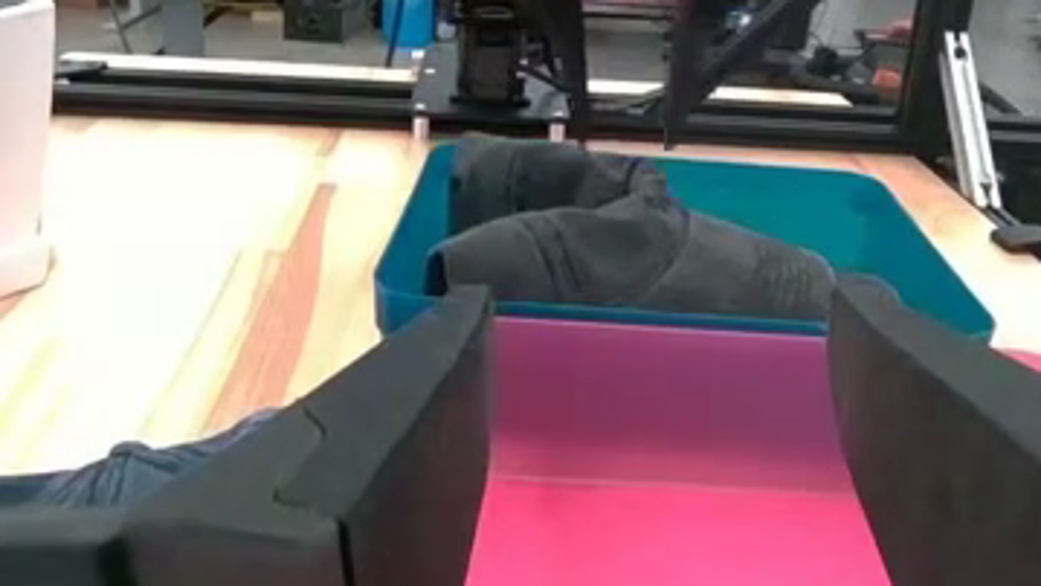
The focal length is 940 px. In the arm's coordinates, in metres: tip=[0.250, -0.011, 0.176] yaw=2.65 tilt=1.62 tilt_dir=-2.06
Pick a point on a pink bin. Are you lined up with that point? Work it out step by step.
Pink bin: at (659, 509)
Going straight down, the gripper lands: below the picture
Offset right in the picture ≈ 0.037 m
Offset up in the picture ≈ 0.219 m
Picture right, in the arm's axes = (cos(yaw), sin(yaw)) = (cos(2.65), sin(2.65)) = (-0.882, 0.472)
Picture up, in the arm's axes = (-sin(yaw), cos(yaw)) = (-0.472, -0.882)
Move = offset right × picture right + offset up × picture up = 0.037 × (-0.882, 0.472) + 0.219 × (-0.472, -0.882) = (-0.136, -0.176) m
New position = tip + move = (0.250, -0.011) + (-0.136, -0.176) = (0.114, -0.187) m
Length of the move = √((-0.136)² + (-0.176)²) = 0.222 m
Lined up (within 0.02 m)? 0.222 ≥ 0.02, so no
